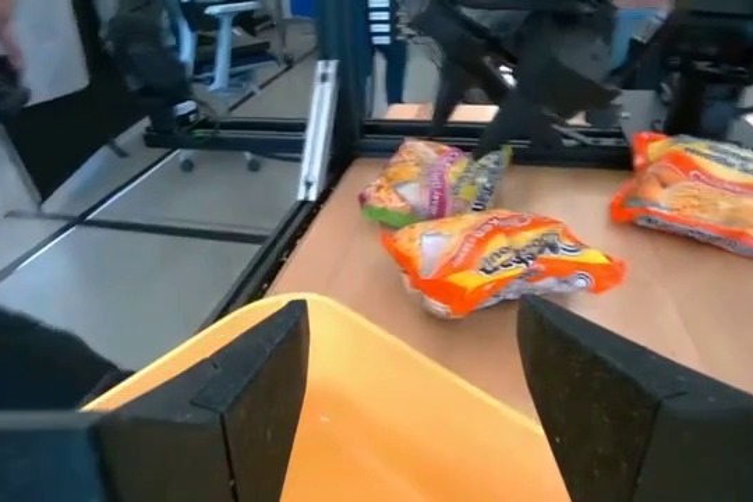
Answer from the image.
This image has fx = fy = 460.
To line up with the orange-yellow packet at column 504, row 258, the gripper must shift right.
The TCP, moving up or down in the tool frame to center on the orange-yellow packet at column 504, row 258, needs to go 47 millimeters down.
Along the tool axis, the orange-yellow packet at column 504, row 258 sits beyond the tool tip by 164 millimeters.
